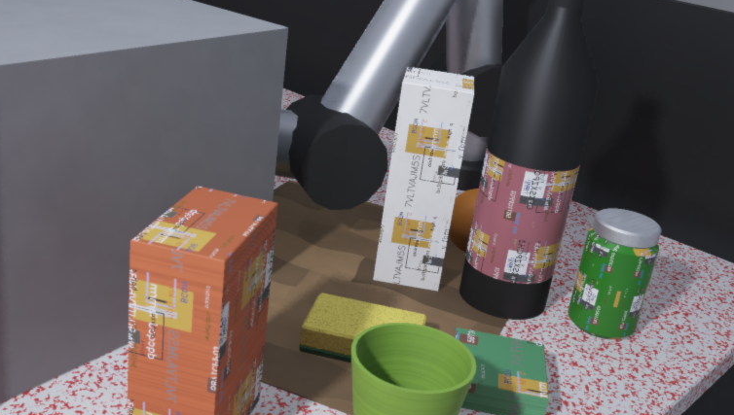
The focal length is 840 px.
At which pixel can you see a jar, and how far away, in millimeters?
(614, 273), 778 millimeters

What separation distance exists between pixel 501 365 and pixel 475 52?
1.654 feet

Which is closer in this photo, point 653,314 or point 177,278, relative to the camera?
point 177,278

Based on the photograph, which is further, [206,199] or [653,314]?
[653,314]

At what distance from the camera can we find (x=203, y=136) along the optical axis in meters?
0.690

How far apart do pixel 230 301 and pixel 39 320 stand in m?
0.179

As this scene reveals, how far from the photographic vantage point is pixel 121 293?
0.671 metres

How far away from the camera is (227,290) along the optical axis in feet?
1.682

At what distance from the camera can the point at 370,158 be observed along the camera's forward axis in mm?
870

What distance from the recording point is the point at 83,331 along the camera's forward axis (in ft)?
2.135

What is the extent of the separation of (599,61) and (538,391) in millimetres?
615

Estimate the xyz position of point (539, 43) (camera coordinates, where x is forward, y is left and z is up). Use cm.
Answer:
(73.8, -15.1, 14.4)

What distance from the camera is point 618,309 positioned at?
0.791 meters

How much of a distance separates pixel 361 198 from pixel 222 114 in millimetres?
230

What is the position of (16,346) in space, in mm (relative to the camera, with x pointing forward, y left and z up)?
(601, 252, -100)

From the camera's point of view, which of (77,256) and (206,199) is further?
(77,256)

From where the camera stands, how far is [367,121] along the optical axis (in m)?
0.892

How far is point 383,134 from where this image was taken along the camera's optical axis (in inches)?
51.56

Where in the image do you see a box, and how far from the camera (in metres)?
(506, 376), 0.678 metres
